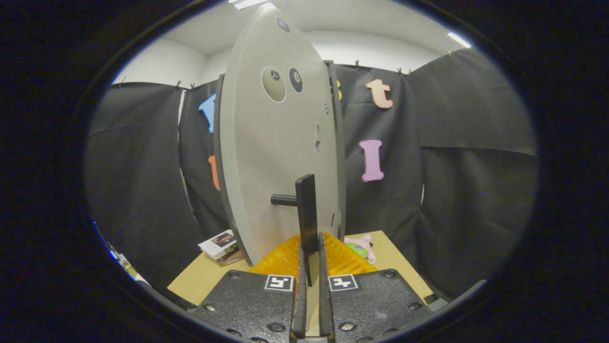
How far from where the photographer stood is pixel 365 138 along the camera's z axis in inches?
33.50

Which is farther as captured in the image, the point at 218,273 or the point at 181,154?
the point at 181,154

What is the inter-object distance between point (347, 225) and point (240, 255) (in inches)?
27.01

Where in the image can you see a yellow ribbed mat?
(280, 259)

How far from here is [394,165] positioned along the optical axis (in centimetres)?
84.5

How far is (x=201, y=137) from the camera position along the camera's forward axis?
818 mm

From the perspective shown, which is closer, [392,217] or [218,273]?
[218,273]

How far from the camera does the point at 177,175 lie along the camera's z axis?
776 mm

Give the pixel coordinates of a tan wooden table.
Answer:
(204,279)

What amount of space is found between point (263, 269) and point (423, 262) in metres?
1.279

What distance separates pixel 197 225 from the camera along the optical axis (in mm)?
889

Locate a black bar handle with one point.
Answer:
(307, 209)

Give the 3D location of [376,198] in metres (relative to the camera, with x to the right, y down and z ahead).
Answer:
(0.420, 0.150, 0.896)

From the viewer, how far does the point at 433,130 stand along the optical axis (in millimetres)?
665

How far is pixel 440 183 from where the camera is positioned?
68.6cm

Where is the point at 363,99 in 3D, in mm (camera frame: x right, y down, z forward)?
(334, -552, 804)

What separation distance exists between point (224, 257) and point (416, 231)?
1.247 meters

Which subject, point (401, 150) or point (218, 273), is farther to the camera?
point (401, 150)

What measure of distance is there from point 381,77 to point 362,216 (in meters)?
1.071

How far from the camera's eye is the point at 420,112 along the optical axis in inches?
28.44

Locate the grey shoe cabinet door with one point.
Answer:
(275, 157)
